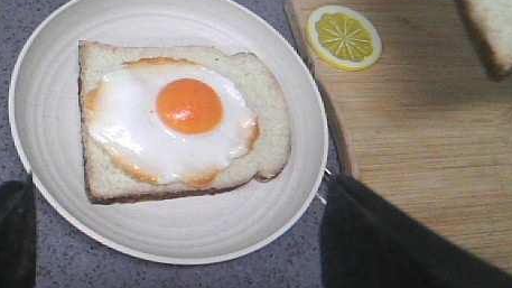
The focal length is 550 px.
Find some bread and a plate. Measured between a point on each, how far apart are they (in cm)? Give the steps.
Bread: at (110, 185), depth ≈ 30.8 cm
Plate: at (194, 230), depth ≈ 31.7 cm
Gap in the image plane ≈ 5.5 cm
Depth gap = 31.7 − 30.8 = 0.9 cm
Straight-line distance = √(gap in the image plane² + depth gap²) = √(5.5² + 0.9²) = 5.6 cm
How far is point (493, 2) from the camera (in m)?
0.261
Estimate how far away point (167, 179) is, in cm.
31.5
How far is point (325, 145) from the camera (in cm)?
34.8
